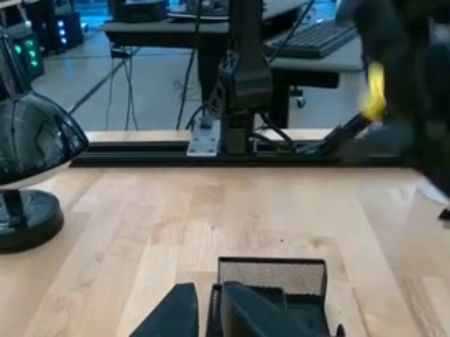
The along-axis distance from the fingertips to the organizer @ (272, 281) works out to 299 mm.
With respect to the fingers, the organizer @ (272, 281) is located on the right.
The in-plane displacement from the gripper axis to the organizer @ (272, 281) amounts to 97 mm right and 156 mm down.
